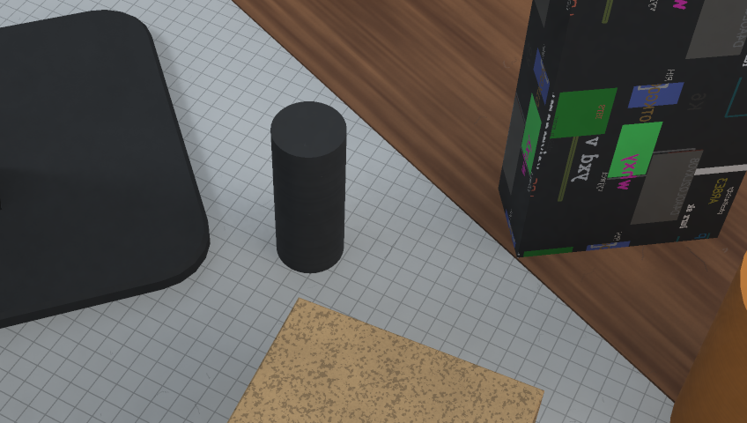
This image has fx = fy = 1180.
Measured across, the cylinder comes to 3 cm.
